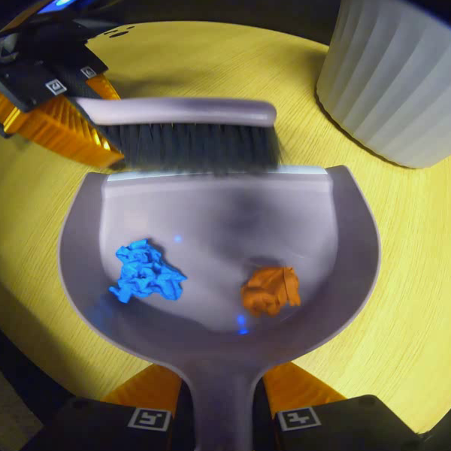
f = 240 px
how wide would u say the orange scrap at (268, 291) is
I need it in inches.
1.5
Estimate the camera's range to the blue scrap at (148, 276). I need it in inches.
6.2
